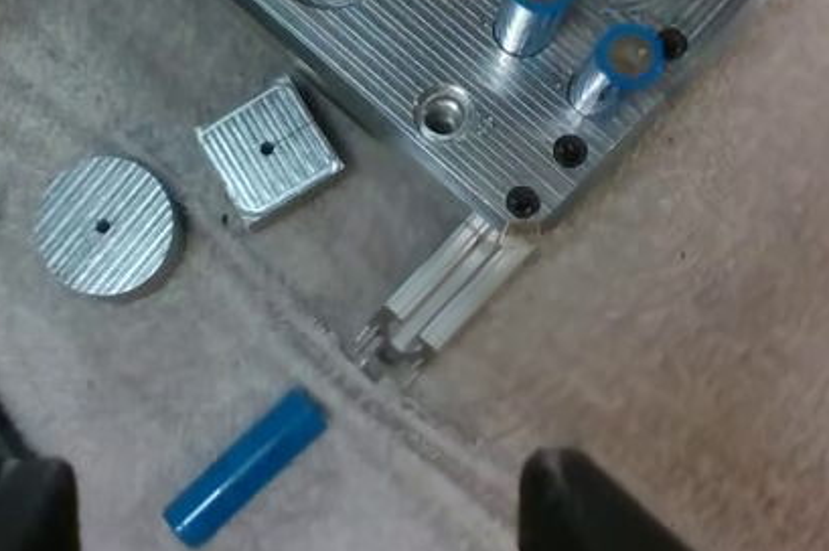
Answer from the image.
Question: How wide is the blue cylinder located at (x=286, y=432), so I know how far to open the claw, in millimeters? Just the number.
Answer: 17

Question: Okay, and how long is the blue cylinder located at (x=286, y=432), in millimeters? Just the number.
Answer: 66

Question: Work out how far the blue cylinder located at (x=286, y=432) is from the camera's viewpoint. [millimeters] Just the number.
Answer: 427

